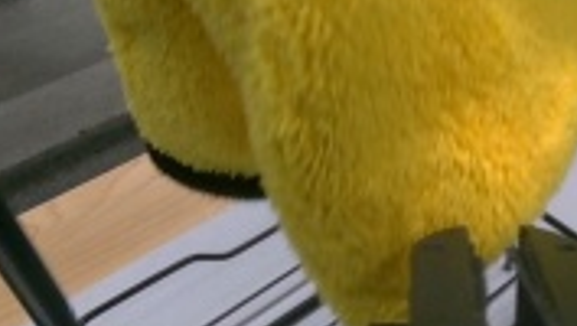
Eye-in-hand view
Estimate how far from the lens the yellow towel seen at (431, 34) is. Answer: approximately 97 millimetres
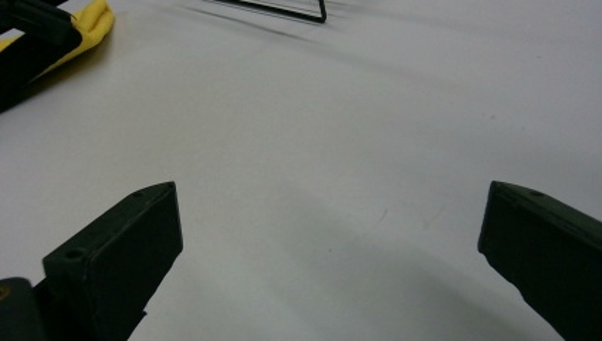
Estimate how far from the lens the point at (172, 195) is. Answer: approximately 84 millimetres
